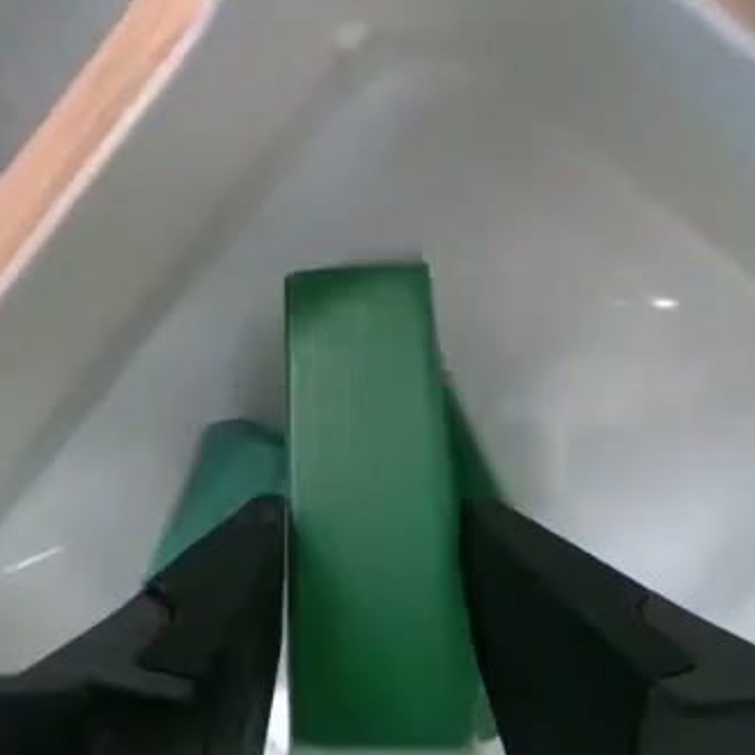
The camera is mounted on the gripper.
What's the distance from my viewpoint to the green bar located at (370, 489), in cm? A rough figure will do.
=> ~10 cm
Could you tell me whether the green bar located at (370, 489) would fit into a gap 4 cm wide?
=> yes
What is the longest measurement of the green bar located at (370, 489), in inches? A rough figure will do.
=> ~3 in
